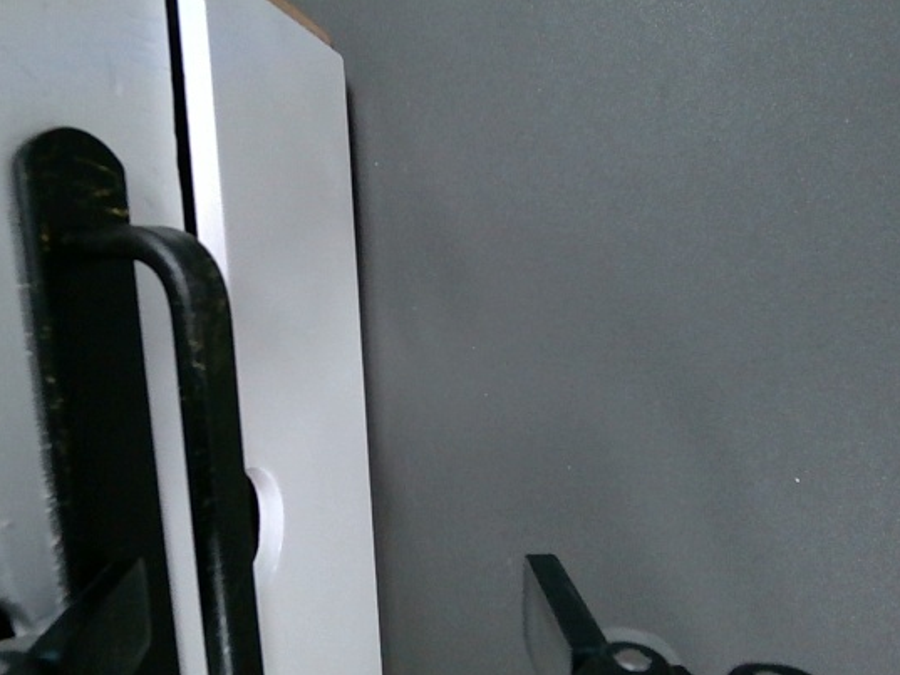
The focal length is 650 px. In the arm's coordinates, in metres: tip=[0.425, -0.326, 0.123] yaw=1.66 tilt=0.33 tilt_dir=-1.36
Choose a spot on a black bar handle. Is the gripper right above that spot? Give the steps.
Black bar handle: at (196, 448)
Where the gripper would land: (450, 457)
Gap right in the image: about -0.015 m
Gap up in the image: about 0.049 m
Image right, in the arm's axes = (cos(yaw), sin(yaw)) = (cos(1.66), sin(1.66)) = (-0.089, 0.996)
Image up, in the arm's axes = (-sin(yaw), cos(yaw)) = (-0.996, -0.089)
Move = gap right * image right + gap up * image up = -0.015 * (-0.089, 0.996) + 0.049 * (-0.996, -0.089) = (-0.047, -0.019) m
Goal = tip + move = (0.425, -0.326) + (-0.047, -0.019) = (0.378, -0.345) m
Length of the move = sqrt((-0.047)^2 + (-0.019)^2) = 0.051 m
Lined up (within 0.02 m)? 0.051 >= 0.02, so no
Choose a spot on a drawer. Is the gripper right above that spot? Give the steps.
Drawer: at (279, 362)
Where the gripper would land: (450, 457)
Gap right in the image: about -0.036 m
Gap up in the image: about 0.054 m
Image right, in the arm's axes = (cos(yaw), sin(yaw)) = (cos(1.66), sin(1.66)) = (-0.089, 0.996)
Image up, in the arm's axes = (-sin(yaw), cos(yaw)) = (-0.996, -0.089)
Move = gap right * image right + gap up * image up = -0.036 * (-0.089, 0.996) + 0.054 * (-0.996, -0.089) = (-0.051, -0.041) m
Goal = tip + move = (0.425, -0.326) + (-0.051, -0.041) = (0.374, -0.367) m
Length of the move = sqrt((-0.051)^2 + (-0.041)^2) = 0.065 m
Lined up (within 0.02 m)? 0.065 >= 0.02, so no
